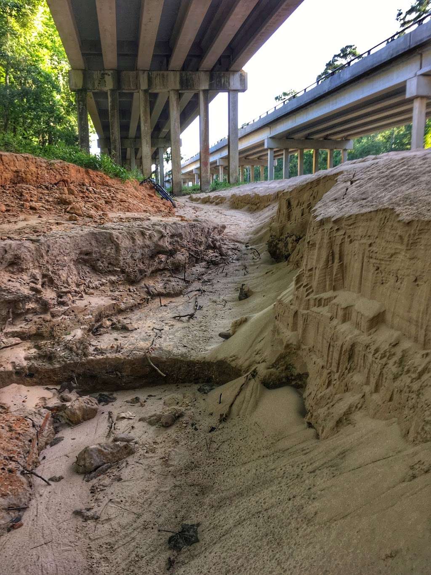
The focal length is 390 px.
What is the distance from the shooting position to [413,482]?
206 centimetres

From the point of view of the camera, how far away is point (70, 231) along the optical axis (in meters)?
6.77

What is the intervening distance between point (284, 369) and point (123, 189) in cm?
727

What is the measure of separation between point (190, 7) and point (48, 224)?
10065 mm

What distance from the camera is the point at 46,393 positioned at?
16.4ft

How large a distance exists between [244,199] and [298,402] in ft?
31.2

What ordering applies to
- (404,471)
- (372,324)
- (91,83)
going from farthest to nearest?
1. (91,83)
2. (372,324)
3. (404,471)

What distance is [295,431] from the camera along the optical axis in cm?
354

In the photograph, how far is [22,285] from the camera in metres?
5.73

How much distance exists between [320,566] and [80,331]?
4.54 m

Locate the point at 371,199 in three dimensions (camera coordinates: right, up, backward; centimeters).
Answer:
(144, 81, -362)

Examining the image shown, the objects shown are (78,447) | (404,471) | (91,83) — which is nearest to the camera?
(404,471)

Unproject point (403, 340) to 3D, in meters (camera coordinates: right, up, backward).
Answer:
(1.34, -0.38, -2.79)

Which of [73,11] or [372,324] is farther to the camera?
[73,11]

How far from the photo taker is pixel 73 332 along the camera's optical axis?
223 inches

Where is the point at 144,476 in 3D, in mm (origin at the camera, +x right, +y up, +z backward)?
(-679, -1815, -3775)

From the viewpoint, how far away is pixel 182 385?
211 inches

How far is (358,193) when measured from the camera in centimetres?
402

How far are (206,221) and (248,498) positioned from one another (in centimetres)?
736

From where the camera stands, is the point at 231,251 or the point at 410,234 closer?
the point at 410,234

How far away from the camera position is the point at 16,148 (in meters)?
8.97

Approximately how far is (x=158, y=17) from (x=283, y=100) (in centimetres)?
1376
